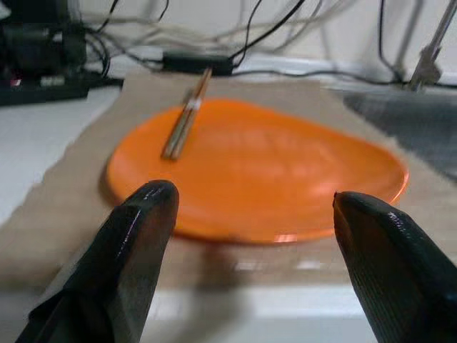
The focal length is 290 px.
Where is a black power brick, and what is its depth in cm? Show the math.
Location: (176, 61)
Endpoints: (163, 60), (232, 67)
Apparent size = √((232 - 163)² + (67 - 60)²) = 69 px
Physical size ≈ 13.3 cm
Depth = focal length · physical size / apparent size = 290 · 13.3 / 69 = 55.9 cm
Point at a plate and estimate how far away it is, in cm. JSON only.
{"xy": [258, 174], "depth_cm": 23.7}
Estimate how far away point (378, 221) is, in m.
0.075
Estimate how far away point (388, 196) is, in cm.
21.2
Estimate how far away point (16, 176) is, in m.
0.220
